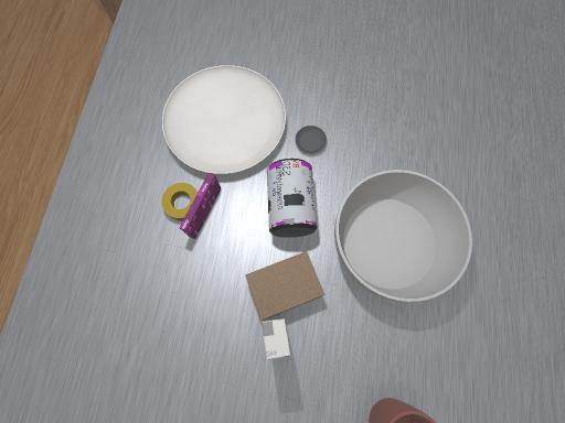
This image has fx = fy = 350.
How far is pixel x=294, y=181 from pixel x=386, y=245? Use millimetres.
184

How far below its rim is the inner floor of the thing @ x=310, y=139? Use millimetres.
7

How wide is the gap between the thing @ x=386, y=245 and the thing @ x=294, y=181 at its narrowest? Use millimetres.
27

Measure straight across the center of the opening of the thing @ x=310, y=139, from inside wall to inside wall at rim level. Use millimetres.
52

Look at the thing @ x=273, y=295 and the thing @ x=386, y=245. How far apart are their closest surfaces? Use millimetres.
40

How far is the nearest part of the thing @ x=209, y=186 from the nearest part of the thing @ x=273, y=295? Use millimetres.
107

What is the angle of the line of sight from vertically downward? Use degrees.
17

